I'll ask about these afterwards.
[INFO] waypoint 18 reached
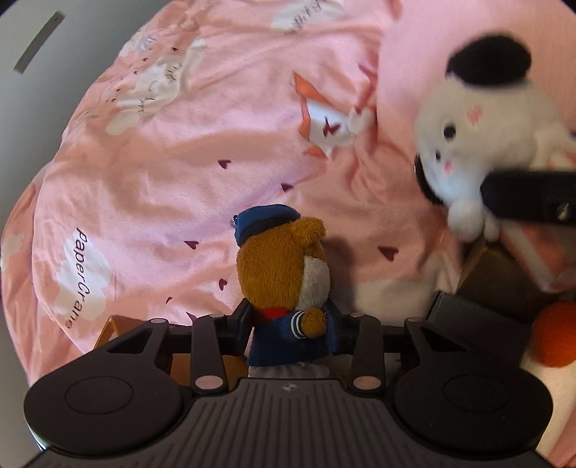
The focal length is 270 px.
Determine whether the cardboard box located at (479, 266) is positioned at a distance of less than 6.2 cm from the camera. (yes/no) no
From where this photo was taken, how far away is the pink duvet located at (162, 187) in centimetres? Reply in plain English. Close to 25.1 cm.
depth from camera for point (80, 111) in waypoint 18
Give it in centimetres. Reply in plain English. Depth: 61.4 cm.
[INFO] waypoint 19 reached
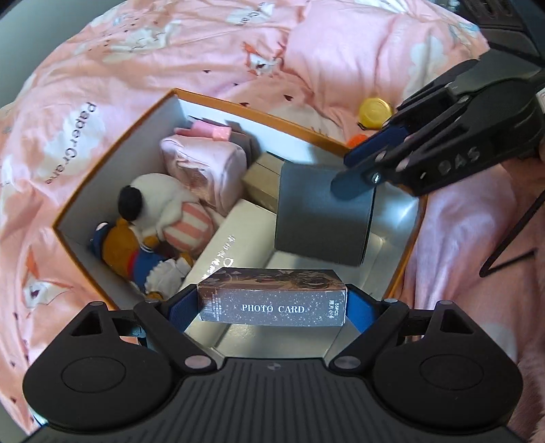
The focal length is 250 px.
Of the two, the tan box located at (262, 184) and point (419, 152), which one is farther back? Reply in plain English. The tan box located at (262, 184) is deeper.
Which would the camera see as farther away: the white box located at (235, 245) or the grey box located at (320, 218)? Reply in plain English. The white box is more distant.
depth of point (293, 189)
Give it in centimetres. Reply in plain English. Roughly 18.6 cm from the viewpoint.
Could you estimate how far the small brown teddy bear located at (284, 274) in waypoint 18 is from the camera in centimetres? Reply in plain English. Somewhere near 13.2 cm.
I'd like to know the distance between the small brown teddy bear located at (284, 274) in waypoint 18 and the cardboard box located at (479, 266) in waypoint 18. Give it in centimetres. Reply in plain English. Roughly 10.3 cm.
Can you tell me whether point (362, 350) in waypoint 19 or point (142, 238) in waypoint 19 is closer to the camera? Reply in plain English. Point (362, 350) in waypoint 19, it seems.
